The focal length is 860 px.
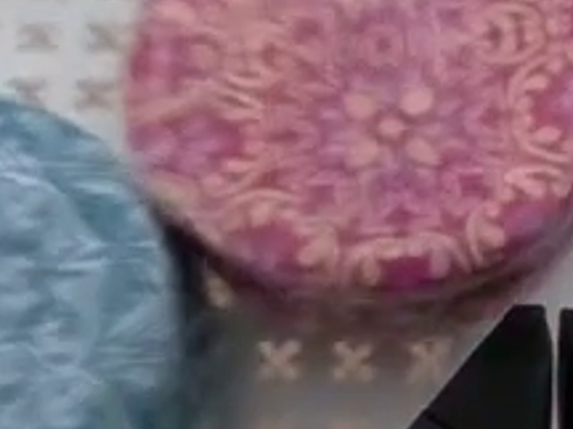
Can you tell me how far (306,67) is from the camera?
0.10 m

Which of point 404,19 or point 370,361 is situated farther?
point 370,361

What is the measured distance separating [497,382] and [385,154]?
31 millimetres

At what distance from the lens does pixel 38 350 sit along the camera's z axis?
96mm

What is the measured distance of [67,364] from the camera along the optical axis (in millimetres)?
95

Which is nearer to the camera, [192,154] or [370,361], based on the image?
[192,154]

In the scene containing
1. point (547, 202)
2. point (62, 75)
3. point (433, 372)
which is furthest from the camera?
point (62, 75)

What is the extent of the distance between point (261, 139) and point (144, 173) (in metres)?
0.01

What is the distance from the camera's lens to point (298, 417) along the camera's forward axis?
4.89 inches

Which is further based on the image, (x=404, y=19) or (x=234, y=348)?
(x=234, y=348)

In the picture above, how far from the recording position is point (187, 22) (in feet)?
0.36

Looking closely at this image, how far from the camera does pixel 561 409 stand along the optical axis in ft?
0.32

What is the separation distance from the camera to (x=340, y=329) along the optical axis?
128mm

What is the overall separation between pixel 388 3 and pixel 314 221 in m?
0.03

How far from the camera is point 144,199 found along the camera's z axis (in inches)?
4.16

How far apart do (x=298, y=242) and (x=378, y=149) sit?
14 mm

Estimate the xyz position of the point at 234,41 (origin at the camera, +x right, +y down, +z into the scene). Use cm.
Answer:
(-0.6, -2.1, 10.8)

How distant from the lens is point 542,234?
9.5 centimetres

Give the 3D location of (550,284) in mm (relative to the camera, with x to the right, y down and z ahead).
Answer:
(41, 11, 130)

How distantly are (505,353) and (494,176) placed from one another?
21 mm

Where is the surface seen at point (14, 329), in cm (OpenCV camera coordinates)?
(-2.7, 1.2, 9.7)

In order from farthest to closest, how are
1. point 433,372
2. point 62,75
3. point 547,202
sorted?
point 62,75 > point 433,372 > point 547,202
